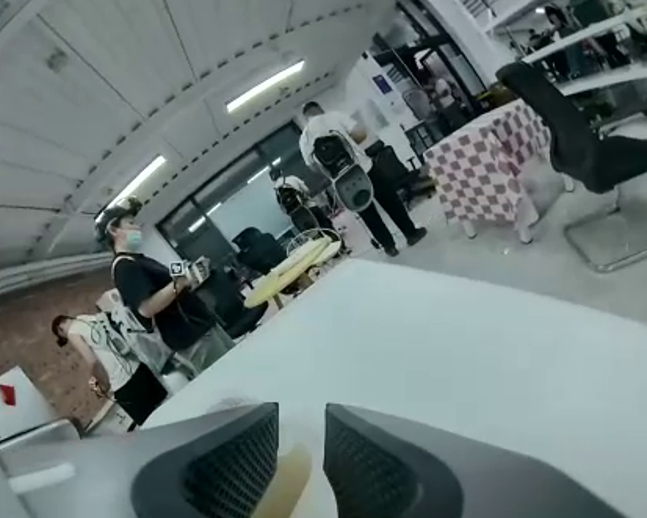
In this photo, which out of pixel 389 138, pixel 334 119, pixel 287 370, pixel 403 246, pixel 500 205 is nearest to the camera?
pixel 287 370

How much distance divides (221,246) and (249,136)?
2284 millimetres

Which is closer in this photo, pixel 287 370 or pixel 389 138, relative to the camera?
pixel 287 370

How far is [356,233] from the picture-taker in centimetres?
425.7

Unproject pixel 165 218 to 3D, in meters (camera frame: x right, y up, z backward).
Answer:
(-3.152, 0.902, -4.168)

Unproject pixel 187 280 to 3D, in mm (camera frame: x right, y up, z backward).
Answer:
(-622, -89, -971)

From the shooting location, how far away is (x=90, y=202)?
242.4 cm

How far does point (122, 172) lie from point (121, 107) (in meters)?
1.216

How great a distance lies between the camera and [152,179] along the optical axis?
3388mm

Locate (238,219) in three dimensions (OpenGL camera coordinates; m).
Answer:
(-1.698, 0.823, -4.611)

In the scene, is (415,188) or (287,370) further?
(415,188)

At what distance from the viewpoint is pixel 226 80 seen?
240.2 cm

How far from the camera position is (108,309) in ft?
9.045

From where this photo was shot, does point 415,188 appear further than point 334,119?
Yes

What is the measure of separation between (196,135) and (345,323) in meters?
4.264

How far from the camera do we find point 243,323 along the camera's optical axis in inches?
86.70

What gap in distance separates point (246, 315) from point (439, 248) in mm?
2000

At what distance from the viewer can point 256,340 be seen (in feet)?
1.367

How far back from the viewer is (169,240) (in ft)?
13.746

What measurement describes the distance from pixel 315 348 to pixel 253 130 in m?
5.108

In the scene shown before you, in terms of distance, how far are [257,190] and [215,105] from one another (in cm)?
188.1

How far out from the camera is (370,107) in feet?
15.383

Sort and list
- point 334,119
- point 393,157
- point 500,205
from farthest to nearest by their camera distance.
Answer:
point 393,157, point 334,119, point 500,205
